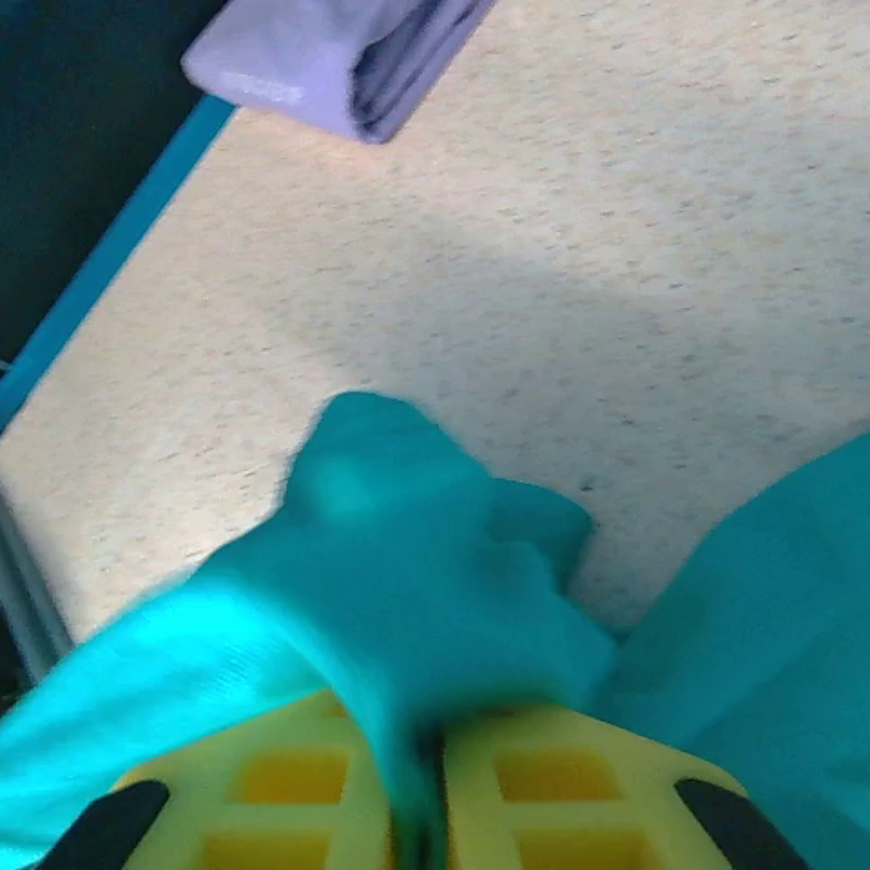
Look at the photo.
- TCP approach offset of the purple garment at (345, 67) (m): 0.431
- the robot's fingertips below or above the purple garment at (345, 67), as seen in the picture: below
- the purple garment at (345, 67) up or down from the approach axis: up
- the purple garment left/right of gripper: left
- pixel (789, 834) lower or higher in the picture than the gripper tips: lower
